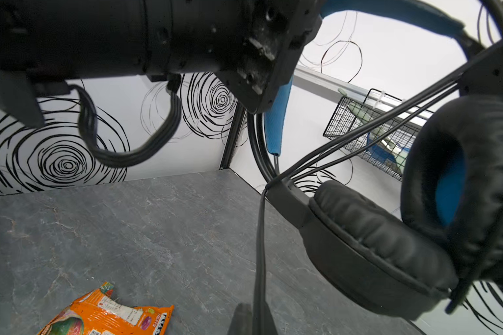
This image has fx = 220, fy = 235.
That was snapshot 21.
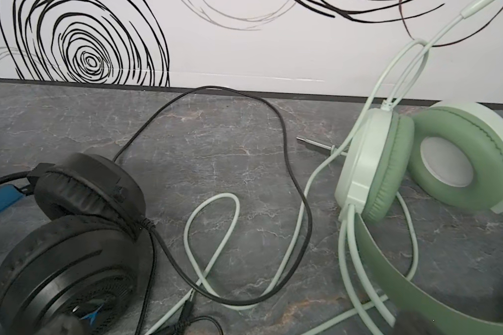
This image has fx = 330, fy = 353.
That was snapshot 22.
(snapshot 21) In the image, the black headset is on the right.
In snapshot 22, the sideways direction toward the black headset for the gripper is left.
